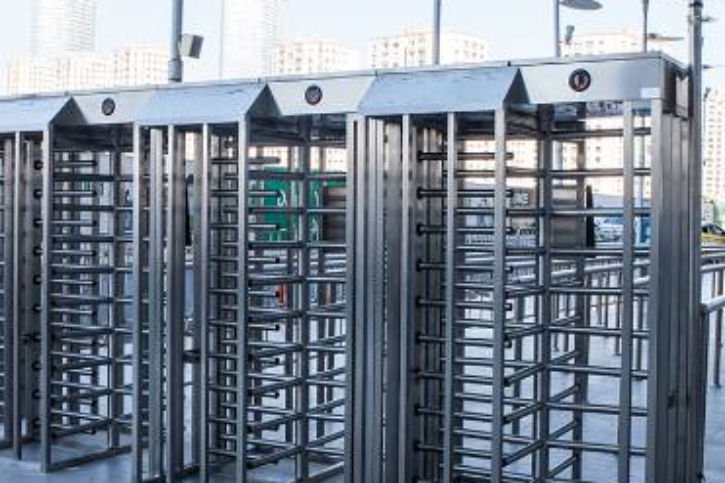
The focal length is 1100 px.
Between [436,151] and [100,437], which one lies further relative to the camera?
[100,437]

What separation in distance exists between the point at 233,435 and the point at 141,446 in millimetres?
701

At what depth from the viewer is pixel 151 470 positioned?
22.7ft

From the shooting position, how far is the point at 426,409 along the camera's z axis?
6225mm

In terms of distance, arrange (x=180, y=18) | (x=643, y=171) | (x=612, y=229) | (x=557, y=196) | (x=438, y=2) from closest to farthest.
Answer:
1. (x=643, y=171)
2. (x=557, y=196)
3. (x=180, y=18)
4. (x=438, y=2)
5. (x=612, y=229)

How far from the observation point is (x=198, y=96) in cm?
679

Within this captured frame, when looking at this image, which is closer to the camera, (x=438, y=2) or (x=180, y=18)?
(x=180, y=18)

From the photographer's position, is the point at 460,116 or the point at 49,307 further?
the point at 49,307

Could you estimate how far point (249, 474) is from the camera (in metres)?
7.22

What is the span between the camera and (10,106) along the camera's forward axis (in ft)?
25.0

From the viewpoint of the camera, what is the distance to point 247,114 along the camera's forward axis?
6.41 metres

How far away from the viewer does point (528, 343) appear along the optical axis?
1588 cm

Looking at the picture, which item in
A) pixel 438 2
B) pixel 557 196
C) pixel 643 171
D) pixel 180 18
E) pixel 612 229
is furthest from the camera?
pixel 612 229

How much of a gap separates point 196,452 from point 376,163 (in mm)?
2320

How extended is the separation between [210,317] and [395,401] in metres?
1.38

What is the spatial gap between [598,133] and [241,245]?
210cm

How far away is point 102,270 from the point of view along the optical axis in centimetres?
742

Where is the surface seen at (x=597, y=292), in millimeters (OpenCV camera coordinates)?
(1169, 254, 5583)

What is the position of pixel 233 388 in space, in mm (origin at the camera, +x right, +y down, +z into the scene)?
(-804, 912, 6829)

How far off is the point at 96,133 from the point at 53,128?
553 mm

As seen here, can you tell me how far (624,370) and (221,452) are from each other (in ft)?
9.23

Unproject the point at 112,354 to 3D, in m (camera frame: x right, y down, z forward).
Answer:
(-1.83, 0.83, 7.97)

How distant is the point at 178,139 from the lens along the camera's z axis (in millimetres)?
6922
